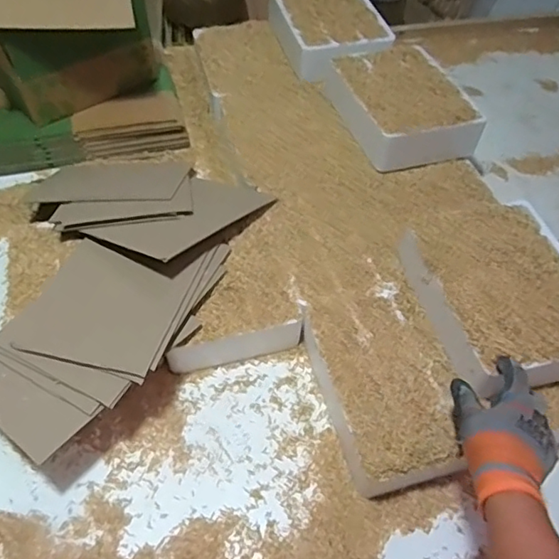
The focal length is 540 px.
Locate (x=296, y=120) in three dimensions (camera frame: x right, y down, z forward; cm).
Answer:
(2.9, -27.9, 95.7)

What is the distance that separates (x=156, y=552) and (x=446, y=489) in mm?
349

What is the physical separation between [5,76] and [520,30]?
1139 mm

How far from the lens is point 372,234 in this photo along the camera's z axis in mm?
805

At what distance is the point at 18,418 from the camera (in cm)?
60.5

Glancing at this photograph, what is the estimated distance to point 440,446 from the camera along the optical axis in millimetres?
603

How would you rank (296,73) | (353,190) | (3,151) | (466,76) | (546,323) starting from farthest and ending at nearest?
1. (466,76)
2. (296,73)
3. (3,151)
4. (353,190)
5. (546,323)

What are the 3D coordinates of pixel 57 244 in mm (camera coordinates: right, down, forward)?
(-316, -50, 776)

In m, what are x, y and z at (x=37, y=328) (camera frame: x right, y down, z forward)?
(-0.300, 0.061, 0.673)

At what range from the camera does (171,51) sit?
1.161m

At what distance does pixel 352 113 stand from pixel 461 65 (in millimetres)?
472

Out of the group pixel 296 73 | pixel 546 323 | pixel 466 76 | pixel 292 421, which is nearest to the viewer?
pixel 546 323

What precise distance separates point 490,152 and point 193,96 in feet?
1.972

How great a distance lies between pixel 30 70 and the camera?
2.912 ft

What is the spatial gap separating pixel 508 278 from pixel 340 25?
63.1 cm

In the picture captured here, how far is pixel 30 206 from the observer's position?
90.2 centimetres

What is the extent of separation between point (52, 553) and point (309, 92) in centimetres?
83.0

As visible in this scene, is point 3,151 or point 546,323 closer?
point 546,323

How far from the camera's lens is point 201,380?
28.85 inches

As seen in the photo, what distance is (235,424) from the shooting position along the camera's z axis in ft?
2.294

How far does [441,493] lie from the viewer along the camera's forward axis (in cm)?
64.3

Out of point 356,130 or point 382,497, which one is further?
point 356,130

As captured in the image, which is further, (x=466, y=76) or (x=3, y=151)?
(x=466, y=76)
